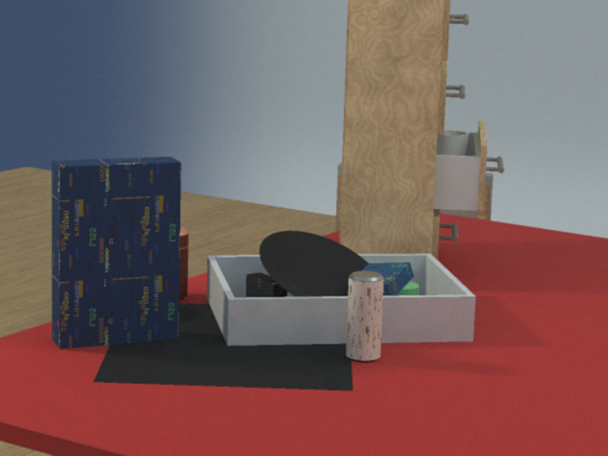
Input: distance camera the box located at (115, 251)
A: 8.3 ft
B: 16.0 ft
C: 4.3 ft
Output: A: 8.3 ft
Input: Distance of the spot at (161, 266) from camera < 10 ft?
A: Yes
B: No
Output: A: Yes
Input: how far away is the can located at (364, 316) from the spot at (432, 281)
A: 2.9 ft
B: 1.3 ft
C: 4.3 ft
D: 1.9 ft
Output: B: 1.3 ft
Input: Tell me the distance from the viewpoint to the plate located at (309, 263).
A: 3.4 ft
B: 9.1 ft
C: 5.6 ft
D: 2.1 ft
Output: B: 9.1 ft
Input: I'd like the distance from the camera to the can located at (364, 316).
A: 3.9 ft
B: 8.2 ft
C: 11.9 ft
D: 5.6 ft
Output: B: 8.2 ft
